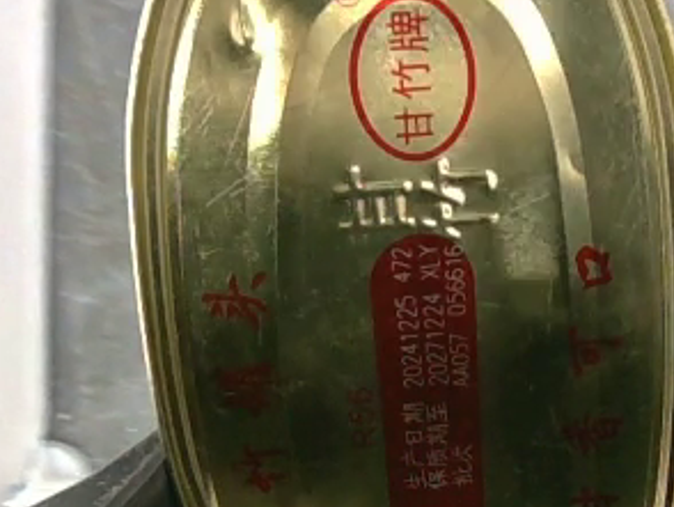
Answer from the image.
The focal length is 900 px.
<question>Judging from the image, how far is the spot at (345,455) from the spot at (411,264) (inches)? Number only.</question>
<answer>1.0</answer>
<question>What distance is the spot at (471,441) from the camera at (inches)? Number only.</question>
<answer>4.5</answer>
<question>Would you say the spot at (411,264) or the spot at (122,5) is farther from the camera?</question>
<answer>spot at (122,5)</answer>
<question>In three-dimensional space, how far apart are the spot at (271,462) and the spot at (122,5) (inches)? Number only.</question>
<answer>11.5</answer>
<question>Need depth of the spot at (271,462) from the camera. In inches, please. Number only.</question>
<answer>4.5</answer>
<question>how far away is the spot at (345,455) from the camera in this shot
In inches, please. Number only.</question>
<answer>4.5</answer>
